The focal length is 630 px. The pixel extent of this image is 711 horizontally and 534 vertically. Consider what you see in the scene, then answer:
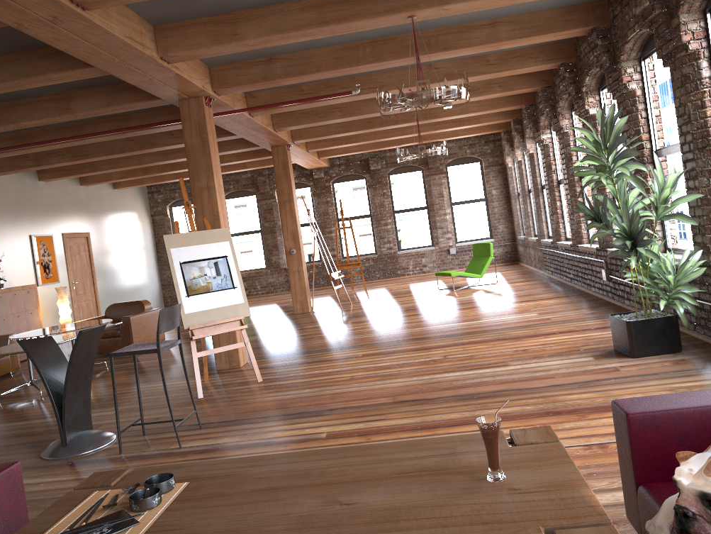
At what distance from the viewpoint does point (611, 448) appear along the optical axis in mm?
3412

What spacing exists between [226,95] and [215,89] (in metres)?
0.55

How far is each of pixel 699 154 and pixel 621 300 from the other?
2.97m

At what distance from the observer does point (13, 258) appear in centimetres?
1089

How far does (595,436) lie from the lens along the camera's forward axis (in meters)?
3.61

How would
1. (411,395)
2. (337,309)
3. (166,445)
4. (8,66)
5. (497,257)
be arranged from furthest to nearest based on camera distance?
(497,257), (337,309), (8,66), (411,395), (166,445)

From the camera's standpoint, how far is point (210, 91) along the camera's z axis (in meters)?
6.89

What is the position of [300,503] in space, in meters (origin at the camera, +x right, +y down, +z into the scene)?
(-0.17, 0.71, 1.92)

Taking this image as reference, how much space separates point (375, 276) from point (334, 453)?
1390cm

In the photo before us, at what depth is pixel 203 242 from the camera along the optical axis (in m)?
6.33

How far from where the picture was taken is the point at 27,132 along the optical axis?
8.73 metres

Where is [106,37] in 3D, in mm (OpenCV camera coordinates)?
(-1917, -1763, 4760)

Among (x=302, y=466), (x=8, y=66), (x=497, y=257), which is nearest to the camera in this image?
(x=302, y=466)

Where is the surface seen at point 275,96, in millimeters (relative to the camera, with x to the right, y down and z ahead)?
(-1077, -2287, 8345)

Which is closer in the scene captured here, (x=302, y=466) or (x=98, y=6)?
(x=302, y=466)

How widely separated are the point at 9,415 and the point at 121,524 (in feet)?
17.2

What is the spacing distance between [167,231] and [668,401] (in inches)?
621

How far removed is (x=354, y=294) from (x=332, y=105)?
501 centimetres

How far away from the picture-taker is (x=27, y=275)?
36.8 ft

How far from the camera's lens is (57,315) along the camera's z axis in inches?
472

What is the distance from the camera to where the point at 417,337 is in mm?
7449

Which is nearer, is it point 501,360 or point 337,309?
point 501,360

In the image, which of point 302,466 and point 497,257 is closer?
point 302,466
